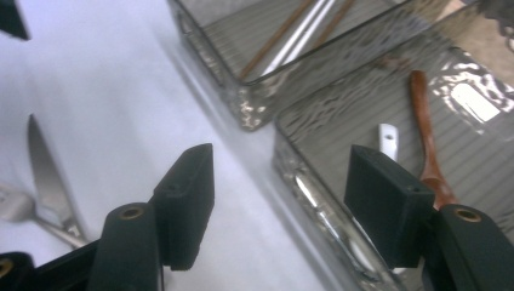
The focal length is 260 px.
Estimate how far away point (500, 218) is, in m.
0.22
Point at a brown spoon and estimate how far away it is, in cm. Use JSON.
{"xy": [433, 178], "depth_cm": 21.9}
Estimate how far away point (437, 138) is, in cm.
25.0
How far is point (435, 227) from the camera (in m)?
0.07
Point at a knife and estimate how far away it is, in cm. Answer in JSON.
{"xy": [52, 194], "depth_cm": 22.7}
